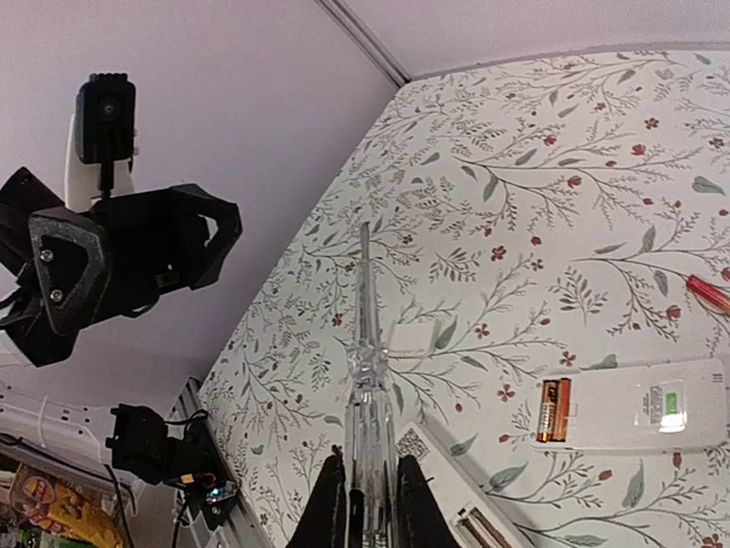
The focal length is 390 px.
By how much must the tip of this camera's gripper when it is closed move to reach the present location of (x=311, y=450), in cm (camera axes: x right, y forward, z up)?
(-5.9, 28.3, -13.4)

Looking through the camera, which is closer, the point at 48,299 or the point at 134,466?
the point at 48,299

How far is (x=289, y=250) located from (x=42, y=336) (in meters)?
0.438

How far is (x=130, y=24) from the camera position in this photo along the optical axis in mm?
454

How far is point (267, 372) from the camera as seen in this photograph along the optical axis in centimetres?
50.3

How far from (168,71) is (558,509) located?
28.52 inches

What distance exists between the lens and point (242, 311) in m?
0.686

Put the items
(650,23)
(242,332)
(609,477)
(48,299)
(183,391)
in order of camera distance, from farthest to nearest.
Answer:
1. (183,391)
2. (242,332)
3. (650,23)
4. (609,477)
5. (48,299)

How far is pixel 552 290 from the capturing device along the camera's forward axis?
29.5 cm

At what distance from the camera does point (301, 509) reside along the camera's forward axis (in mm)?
341

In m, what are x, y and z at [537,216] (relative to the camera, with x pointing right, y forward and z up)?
(0.163, 0.344, 0.053)

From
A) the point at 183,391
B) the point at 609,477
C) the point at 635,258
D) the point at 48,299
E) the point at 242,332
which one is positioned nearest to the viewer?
the point at 48,299

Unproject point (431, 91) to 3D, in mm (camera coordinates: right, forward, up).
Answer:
(112, 619, 311)

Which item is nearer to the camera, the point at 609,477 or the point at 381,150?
the point at 609,477

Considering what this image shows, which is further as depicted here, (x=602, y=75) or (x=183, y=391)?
(x=183, y=391)

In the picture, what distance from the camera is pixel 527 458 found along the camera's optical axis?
239 mm

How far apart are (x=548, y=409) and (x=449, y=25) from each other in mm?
591

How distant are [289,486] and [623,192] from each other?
439 mm

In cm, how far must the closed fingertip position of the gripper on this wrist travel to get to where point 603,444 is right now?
18.7

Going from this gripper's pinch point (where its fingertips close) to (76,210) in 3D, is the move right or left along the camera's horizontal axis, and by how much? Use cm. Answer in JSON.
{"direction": "left", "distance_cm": 18.5}

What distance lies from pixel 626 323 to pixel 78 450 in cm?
57.9

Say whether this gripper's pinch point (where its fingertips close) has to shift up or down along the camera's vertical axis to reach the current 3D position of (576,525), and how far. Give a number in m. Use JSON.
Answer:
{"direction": "down", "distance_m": 0.111}

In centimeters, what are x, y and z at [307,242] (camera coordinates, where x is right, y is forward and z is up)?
(-9.5, 61.7, 4.7)

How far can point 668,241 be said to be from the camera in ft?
0.787

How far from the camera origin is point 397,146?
58.9 cm

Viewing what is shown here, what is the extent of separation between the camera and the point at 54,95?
415mm

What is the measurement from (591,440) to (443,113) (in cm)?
49.4
